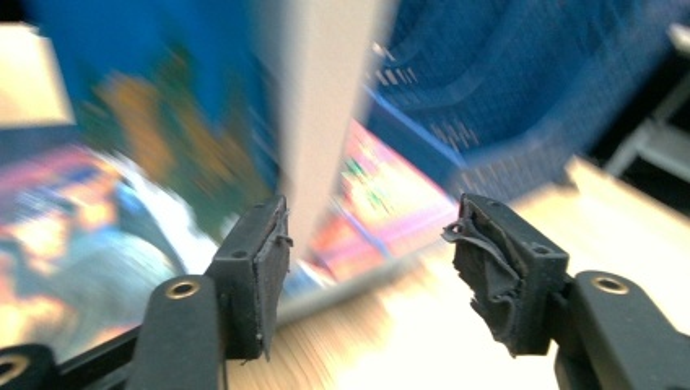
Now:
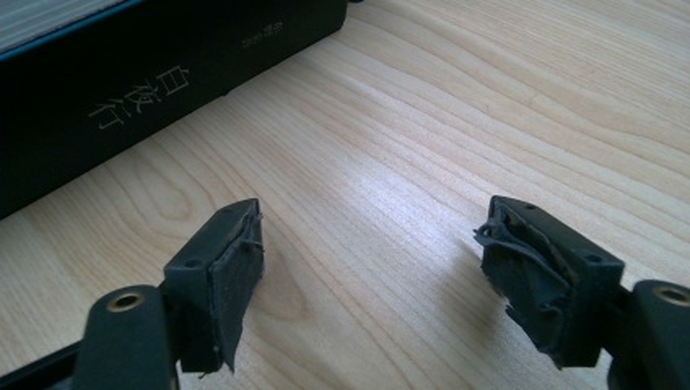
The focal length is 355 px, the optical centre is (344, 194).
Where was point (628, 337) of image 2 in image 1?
on the gripper
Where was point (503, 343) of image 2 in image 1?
out of view
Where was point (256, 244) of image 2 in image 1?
on the gripper
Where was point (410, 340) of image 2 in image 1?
out of view
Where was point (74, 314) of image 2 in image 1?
out of view
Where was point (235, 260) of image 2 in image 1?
on the gripper
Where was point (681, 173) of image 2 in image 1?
out of view
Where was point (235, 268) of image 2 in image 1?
on the gripper
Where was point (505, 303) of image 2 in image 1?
on the gripper
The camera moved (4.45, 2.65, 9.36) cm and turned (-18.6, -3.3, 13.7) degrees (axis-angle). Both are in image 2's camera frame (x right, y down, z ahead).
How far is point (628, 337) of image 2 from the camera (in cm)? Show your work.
Match in image 1: it moves with the camera, so can't triangulate
Estimated depth ≈ 5.7 cm
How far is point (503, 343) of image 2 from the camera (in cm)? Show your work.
Match in image 1: out of view, so can't triangulate
Estimated depth ≈ 9.5 cm
